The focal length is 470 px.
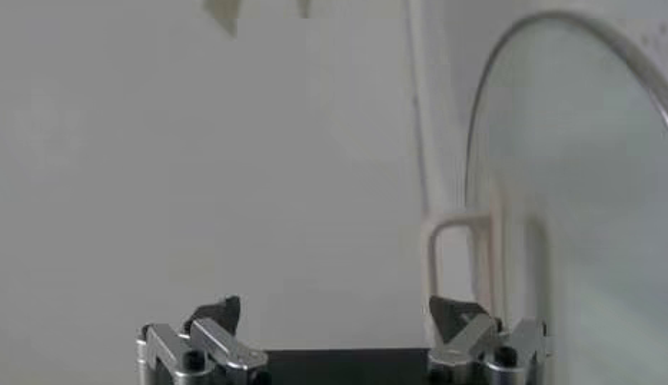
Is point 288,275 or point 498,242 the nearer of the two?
point 498,242

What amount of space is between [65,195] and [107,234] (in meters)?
0.083

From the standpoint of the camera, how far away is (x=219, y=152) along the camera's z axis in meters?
0.641

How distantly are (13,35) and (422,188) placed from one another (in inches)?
24.09

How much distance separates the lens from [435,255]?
0.614 m

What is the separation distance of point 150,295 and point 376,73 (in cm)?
44.0

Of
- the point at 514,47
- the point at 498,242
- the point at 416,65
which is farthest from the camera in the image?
the point at 416,65

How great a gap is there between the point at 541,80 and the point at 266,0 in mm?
460

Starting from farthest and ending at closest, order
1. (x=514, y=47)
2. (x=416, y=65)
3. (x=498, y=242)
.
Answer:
1. (x=416, y=65)
2. (x=498, y=242)
3. (x=514, y=47)

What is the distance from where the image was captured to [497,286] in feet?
1.224

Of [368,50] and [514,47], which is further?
[368,50]

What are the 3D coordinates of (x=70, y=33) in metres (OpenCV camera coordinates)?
(-0.368, -0.221, 0.635)

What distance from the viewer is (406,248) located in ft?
2.119

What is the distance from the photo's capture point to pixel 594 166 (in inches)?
8.94

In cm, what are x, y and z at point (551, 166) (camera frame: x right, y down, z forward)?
(12.2, -1.4, 26.9)

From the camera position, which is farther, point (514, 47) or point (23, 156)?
point (23, 156)

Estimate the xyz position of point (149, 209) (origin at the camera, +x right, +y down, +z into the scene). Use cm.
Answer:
(-25.9, 2.4, 64.6)

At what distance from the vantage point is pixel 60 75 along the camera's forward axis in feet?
2.095

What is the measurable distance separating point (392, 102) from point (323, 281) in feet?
0.853

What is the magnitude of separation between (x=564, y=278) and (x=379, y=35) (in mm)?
451

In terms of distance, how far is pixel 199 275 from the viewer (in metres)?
0.650

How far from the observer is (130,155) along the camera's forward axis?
25.29 inches

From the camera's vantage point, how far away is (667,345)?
19.0cm
